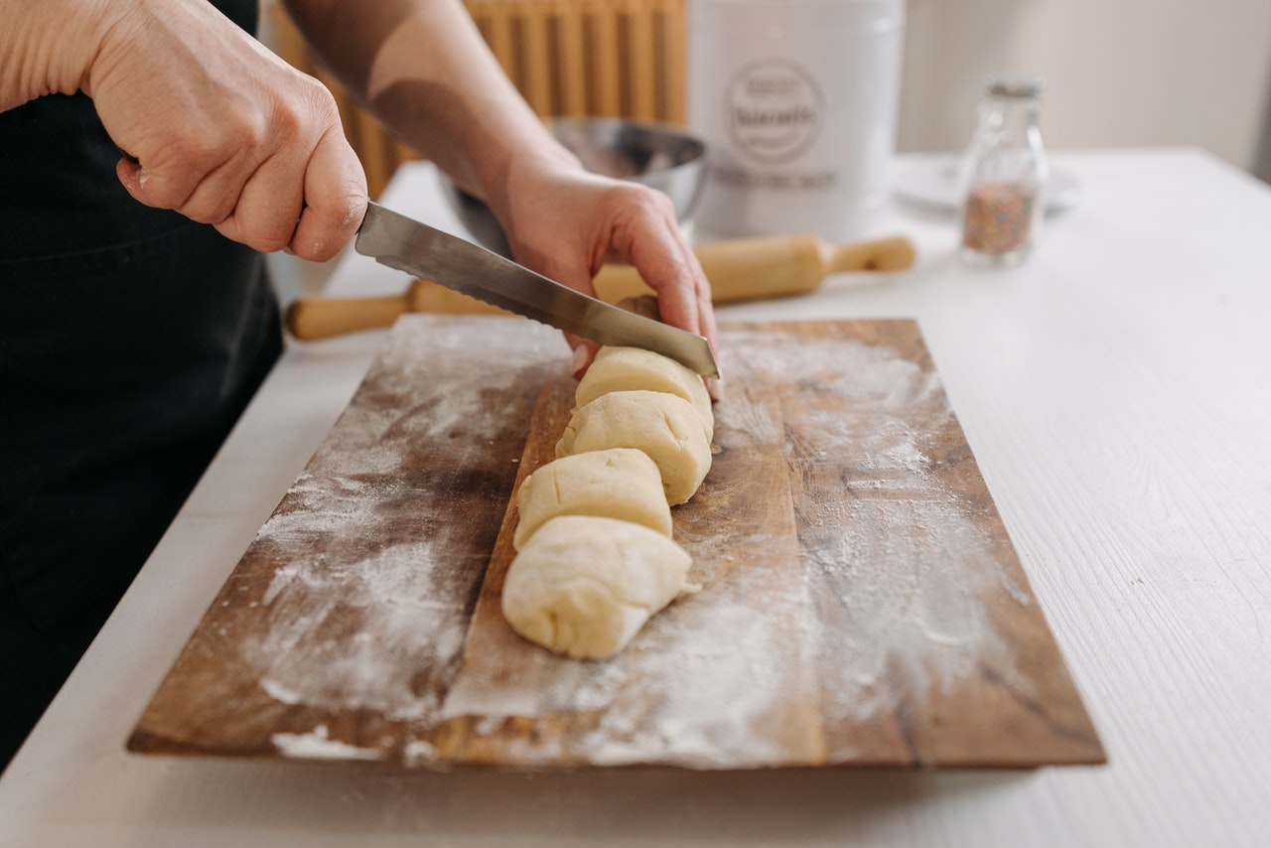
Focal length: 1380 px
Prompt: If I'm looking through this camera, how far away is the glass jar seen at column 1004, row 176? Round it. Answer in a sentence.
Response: The z-distance from the camera to the glass jar seen at column 1004, row 176 is 37 inches.

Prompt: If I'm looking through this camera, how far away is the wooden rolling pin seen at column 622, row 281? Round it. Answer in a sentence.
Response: The z-distance from the camera to the wooden rolling pin seen at column 622, row 281 is 33 inches.

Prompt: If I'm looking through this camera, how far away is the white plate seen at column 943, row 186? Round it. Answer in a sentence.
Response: The z-distance from the camera to the white plate seen at column 943, row 186 is 43 inches.

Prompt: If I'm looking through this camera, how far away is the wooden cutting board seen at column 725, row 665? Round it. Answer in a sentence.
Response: The z-distance from the camera to the wooden cutting board seen at column 725, row 665 is 23 inches.

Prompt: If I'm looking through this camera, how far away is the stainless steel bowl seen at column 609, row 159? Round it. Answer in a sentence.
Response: The z-distance from the camera to the stainless steel bowl seen at column 609, row 159 is 40 inches.

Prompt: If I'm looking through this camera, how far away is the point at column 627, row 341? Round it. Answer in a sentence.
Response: The z-distance from the camera to the point at column 627, row 341 is 28 inches.

